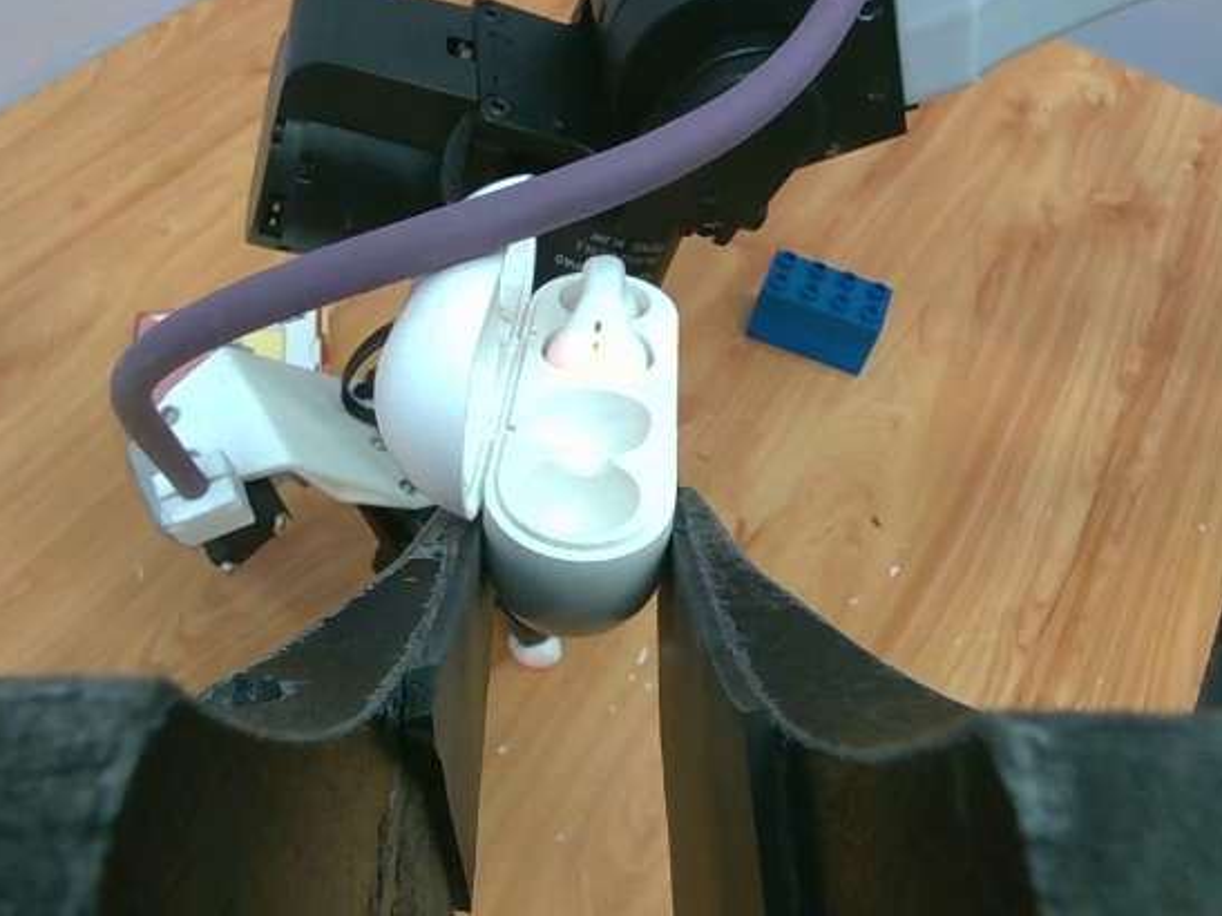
Tell me if the blue brick is wider than 15 centimetres.
Answer: No.
I want to know how far the charging case is from the camera. I need it in cm.
Answer: 12.1
What's the distance between the earbud located at [595, 347] and the charging case located at [535, 445], in cm?
Answer: 1.8
